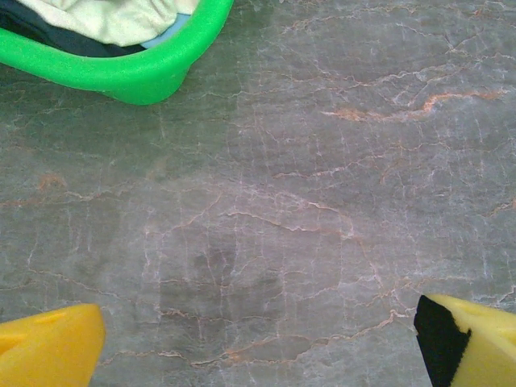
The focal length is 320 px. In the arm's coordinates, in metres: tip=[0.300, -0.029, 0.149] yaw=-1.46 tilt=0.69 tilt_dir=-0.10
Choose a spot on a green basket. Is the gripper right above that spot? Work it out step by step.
Green basket: pixel (136, 76)
Going straight down, the gripper lands at: (228, 286)
Offset right in the image ≈ -0.051 m
Offset up in the image ≈ 0.103 m
Image right, in the arm's axes = (cos(yaw), sin(yaw)) = (cos(-1.46), sin(-1.46)) = (0.111, -0.994)
Image up, in the arm's axes = (-sin(yaw), cos(yaw)) = (0.994, 0.111)
Move = offset right × image right + offset up × image up = -0.051 × (0.111, -0.994) + 0.103 × (0.994, 0.111) = (0.097, 0.062) m
Target = tip + move = (0.300, -0.029) + (0.097, 0.062) = (0.397, 0.033) m
Length of the move = √(0.097² + 0.062²) = 0.115 m
Lined up (within 0.02 m)? 0.115 ≥ 0.02, so no
